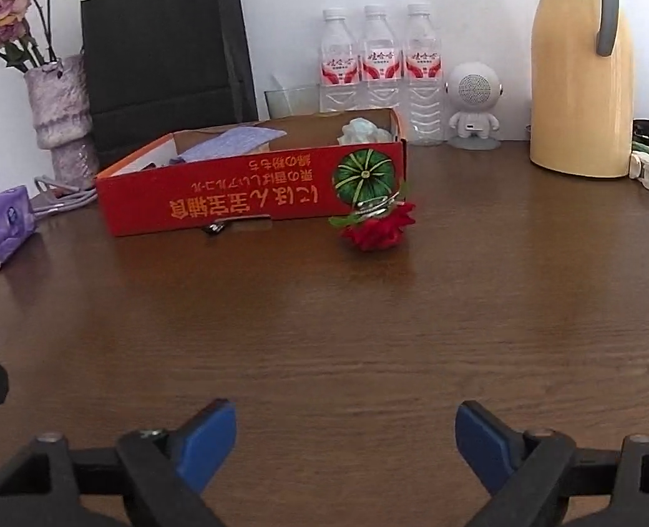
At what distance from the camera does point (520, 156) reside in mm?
593

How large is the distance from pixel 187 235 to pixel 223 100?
265 mm

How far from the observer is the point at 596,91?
44.7 cm

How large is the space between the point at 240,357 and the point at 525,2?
0.680m

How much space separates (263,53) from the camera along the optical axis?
690 mm

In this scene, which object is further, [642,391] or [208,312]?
[208,312]

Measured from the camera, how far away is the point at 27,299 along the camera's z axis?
374 millimetres

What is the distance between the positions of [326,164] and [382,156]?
0.169 feet

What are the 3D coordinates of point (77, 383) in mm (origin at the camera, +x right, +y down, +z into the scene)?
(-156, 72, 255)

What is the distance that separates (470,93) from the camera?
0.615 metres

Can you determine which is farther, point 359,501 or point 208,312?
point 208,312

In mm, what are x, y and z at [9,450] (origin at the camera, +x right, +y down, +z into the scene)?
(-181, 101, 203)

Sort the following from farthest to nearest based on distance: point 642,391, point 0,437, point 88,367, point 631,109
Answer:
1. point 631,109
2. point 88,367
3. point 0,437
4. point 642,391

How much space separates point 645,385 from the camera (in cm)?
19.5

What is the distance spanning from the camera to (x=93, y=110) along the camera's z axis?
0.651 m

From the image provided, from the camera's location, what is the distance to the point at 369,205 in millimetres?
357

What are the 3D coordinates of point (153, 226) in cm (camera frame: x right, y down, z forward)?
(-17.9, -4.1, 46.5)

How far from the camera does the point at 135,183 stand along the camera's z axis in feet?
1.449

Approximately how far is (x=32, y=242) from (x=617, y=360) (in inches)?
24.65

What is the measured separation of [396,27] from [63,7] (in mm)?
601

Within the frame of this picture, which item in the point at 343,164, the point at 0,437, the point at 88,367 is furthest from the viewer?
the point at 343,164

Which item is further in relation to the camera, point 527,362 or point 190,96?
point 190,96

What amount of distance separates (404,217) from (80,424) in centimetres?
26.3
